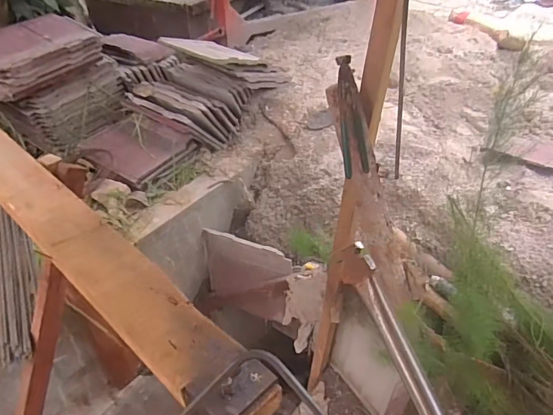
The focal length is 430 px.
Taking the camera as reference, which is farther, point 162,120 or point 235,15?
point 235,15

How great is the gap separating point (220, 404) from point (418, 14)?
93.47 inches

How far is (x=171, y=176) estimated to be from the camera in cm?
170.8

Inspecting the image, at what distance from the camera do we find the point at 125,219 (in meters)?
1.539

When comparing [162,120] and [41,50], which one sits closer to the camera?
[41,50]

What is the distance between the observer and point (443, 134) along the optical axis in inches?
69.59

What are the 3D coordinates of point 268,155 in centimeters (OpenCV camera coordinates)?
(-3.3, -21.2, 178.6)

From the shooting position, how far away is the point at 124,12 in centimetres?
236.2

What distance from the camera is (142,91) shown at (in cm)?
181.1

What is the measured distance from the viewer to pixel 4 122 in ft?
6.010

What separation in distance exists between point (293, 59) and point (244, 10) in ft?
1.467

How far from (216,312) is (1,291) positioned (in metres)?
0.799

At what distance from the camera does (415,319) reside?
1074 millimetres

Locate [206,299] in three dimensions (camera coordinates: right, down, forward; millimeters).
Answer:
(-293, 389, 1850)

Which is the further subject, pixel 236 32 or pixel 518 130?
pixel 236 32

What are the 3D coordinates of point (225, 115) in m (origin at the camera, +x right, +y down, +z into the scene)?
(-0.205, -0.375, 1.792)

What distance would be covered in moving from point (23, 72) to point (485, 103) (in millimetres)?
1974

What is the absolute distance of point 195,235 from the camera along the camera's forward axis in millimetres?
1694

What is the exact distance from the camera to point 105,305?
768 millimetres

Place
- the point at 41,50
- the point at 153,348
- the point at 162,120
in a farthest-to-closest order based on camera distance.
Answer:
the point at 162,120, the point at 41,50, the point at 153,348

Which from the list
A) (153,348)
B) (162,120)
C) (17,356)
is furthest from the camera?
(162,120)

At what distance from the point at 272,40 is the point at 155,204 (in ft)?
3.843

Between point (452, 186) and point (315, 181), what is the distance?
487 millimetres
